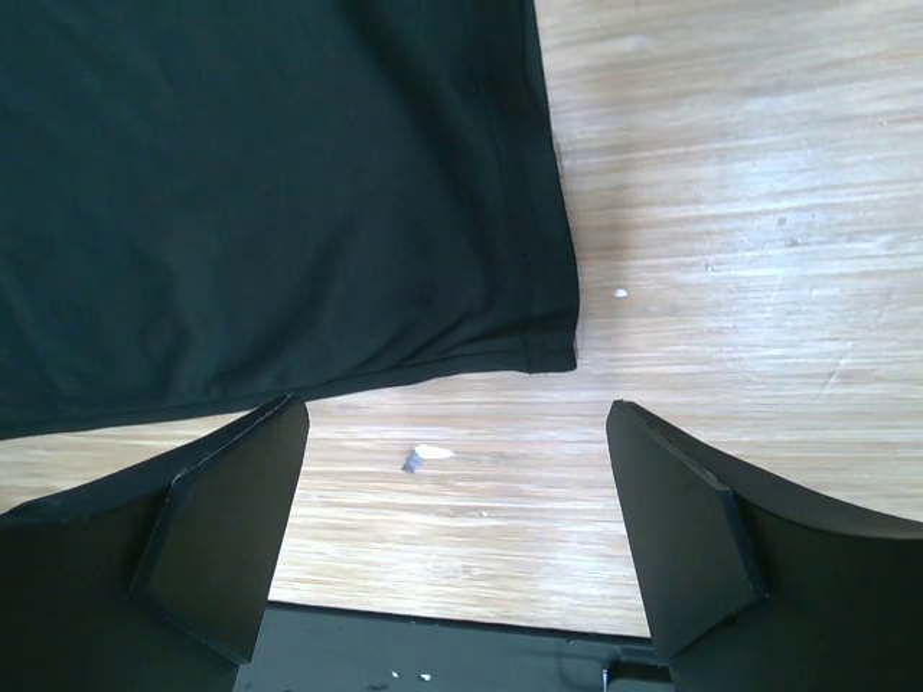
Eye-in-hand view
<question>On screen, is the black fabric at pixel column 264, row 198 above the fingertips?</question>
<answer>Yes.</answer>
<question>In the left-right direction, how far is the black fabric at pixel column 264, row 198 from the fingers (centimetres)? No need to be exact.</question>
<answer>My estimate is 8 cm to the left.</answer>
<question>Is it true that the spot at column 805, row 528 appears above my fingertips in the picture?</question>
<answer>No.</answer>
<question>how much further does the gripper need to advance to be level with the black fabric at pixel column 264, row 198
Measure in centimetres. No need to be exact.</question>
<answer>The black fabric at pixel column 264, row 198 is 10 cm ahead.</answer>
